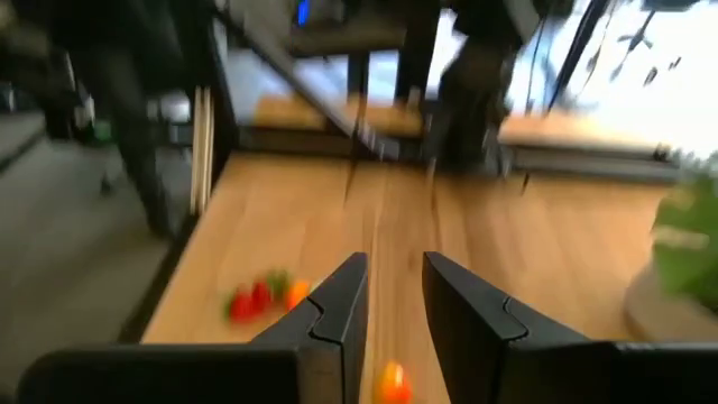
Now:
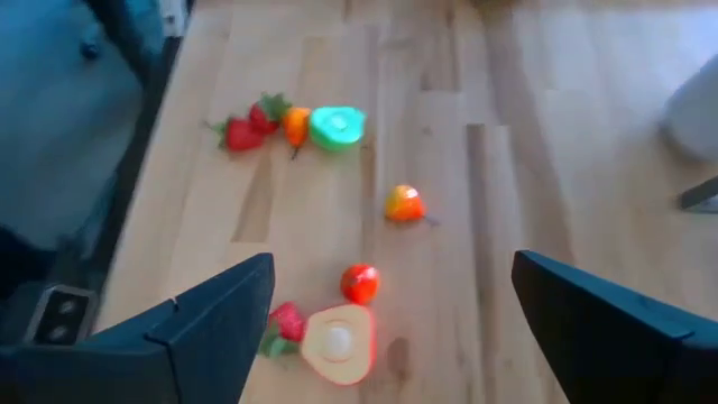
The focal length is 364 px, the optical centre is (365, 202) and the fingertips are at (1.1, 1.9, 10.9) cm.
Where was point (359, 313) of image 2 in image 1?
out of view
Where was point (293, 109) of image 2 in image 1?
[294, 281]
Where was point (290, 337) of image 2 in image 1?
out of view
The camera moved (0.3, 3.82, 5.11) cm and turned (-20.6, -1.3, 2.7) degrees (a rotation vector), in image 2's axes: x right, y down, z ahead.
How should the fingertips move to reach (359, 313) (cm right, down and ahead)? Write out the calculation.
Same point in image 1: out of view, so can't triangulate
Depth ≈ 26.7 cm
Right of the camera = (x − centre x) × depth / focal length = (359 − 365) × 26.7 / 364 = -0.4 cm
Down from the camera = (y − centre y) × depth / focal length = (313 − 202) × 26.7 / 364 = 8.1 cm
From the fingertips = (right, down, depth) − fingertips = (-0.4, 8.1, 26.7) − (1.1, 1.9, 10.9) = (-1.5, 6.2, 15.8) cm
If I closed now, would that point be between the fingertips? no
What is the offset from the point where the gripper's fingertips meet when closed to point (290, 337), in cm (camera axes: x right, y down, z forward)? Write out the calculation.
Same point in image 1: out of view, so can't triangulate
Depth ≈ 26.4 cm
Right of the camera = (x − centre x) × depth / focal length = (290 − 365) × 26.4 / 364 = -5.4 cm
Down from the camera = (y − centre y) × depth / focal length = (337 − 202) × 26.4 / 364 = 9.8 cm
From the fingertips = (right, down, depth) − fingertips = (-5.4, 9.8, 26.4) − (1.1, 1.9, 10.9) = (-6.5, 7.9, 15.5) cm
If I closed now, would that point be between the fingertips? no
